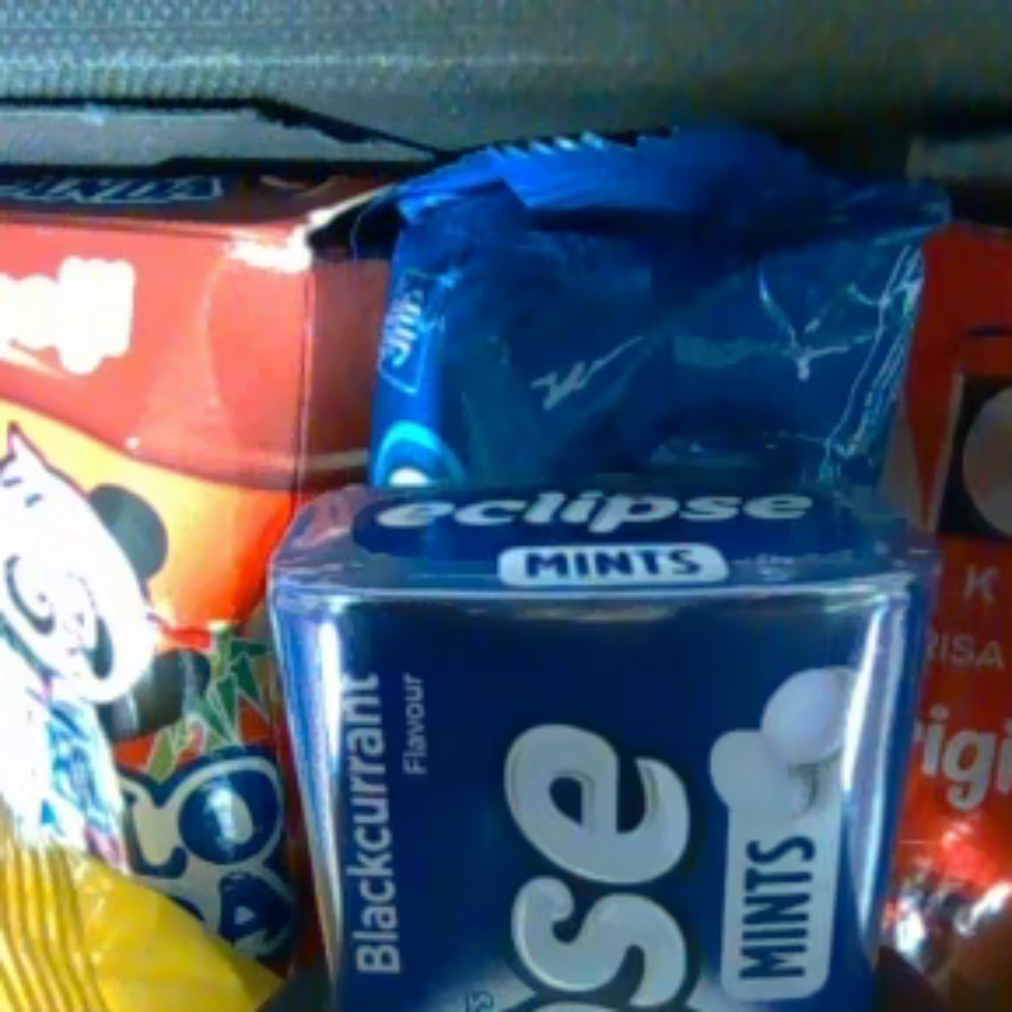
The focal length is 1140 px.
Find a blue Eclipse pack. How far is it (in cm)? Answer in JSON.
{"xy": [600, 667], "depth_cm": 6.3}
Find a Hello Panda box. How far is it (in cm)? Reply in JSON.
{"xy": [117, 316], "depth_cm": 10.3}
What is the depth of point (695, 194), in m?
0.081
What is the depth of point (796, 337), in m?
0.085
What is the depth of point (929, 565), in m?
0.065
